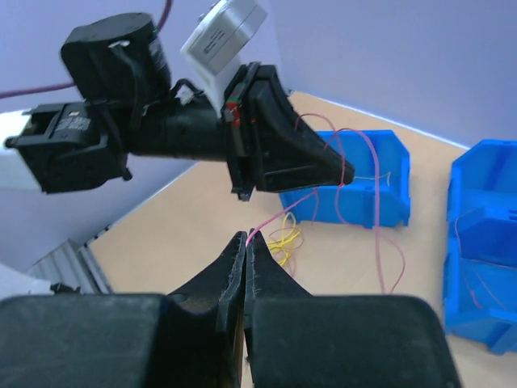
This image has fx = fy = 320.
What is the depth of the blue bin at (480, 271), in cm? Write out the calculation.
Actual span ≈ 30.5 cm
Edges: (480, 142), (480, 341)
Apparent span = 341 - 142 = 199 px
Depth = focal length * actual span / apparent span = 320 * 30.5 / 199 = 49.0 cm
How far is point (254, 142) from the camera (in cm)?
25.3
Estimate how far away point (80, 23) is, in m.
0.586
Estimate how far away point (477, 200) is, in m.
0.566
